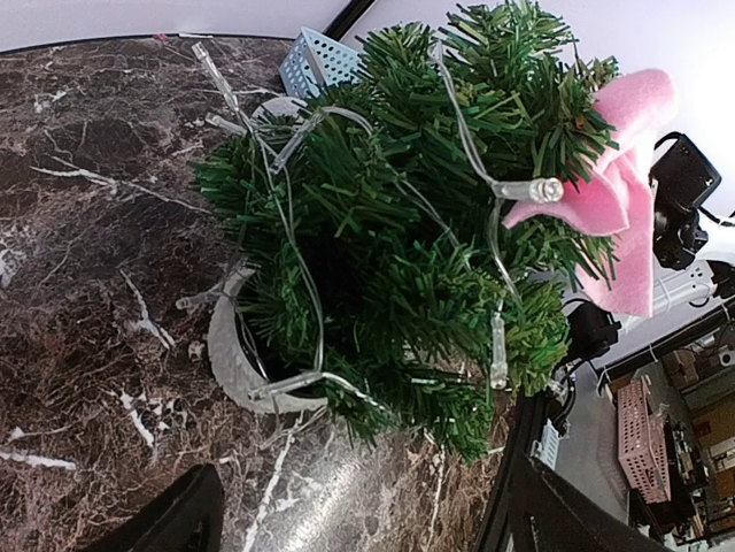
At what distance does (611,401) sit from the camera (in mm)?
823

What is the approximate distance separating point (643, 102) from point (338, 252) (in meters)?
0.123

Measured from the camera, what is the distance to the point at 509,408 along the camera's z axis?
0.496 m

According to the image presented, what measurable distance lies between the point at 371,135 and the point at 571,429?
2.229ft

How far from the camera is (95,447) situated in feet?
0.620

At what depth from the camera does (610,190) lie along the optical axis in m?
0.097

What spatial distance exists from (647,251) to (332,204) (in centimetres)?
12.6

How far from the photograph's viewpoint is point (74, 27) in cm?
31.9

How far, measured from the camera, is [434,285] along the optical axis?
11.8 centimetres

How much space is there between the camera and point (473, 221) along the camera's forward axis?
132mm

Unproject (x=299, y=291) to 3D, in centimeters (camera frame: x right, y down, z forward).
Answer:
(-2.1, 0.5, 13.9)

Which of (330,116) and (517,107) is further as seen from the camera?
(330,116)

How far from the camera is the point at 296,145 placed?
146 mm

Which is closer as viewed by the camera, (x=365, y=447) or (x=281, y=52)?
(x=365, y=447)

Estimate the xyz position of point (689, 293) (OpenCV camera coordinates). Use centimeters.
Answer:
(52.0, 2.5, 46.5)

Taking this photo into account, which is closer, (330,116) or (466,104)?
(466,104)

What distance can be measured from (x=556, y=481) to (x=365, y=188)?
0.326 ft

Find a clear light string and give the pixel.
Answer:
(540,190)
